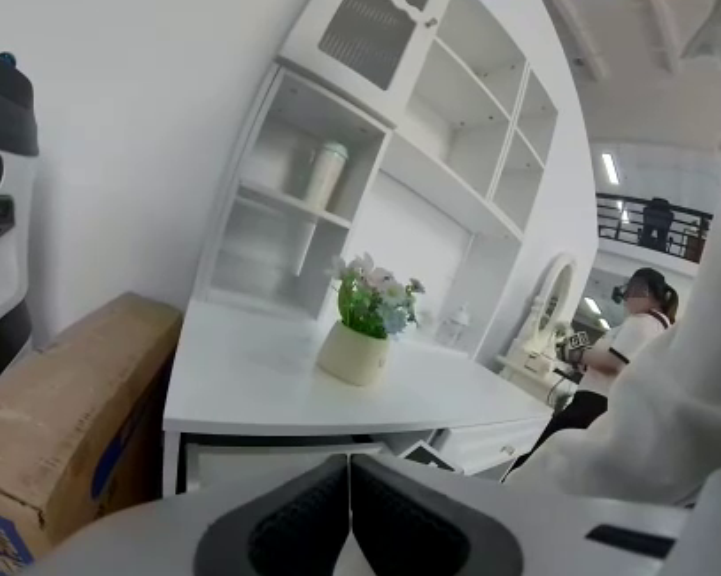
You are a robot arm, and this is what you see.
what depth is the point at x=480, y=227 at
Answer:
1026mm
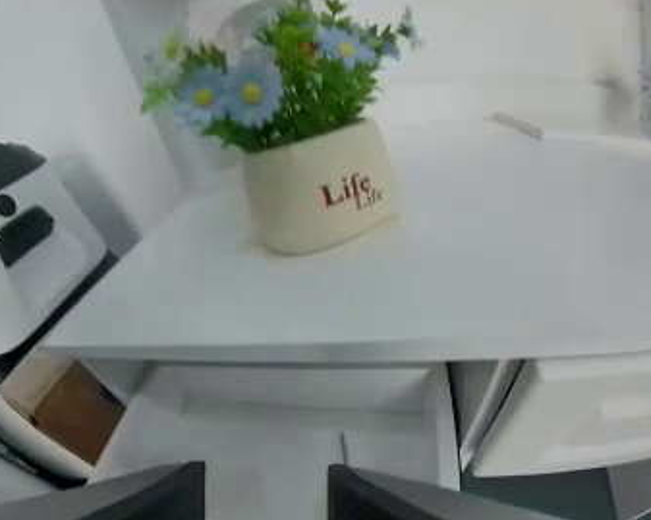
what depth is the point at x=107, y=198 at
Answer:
767mm
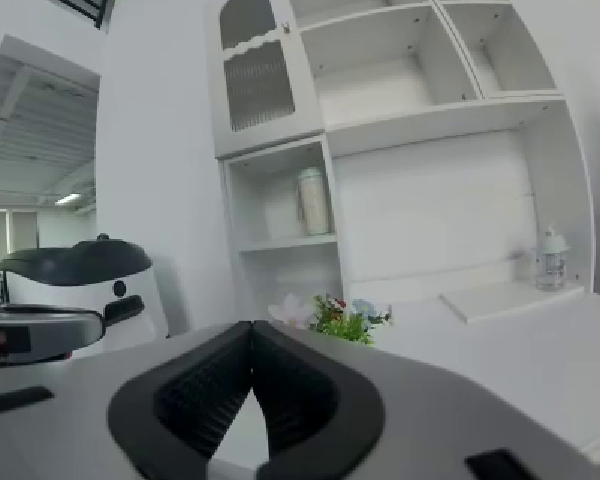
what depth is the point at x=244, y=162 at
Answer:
576mm
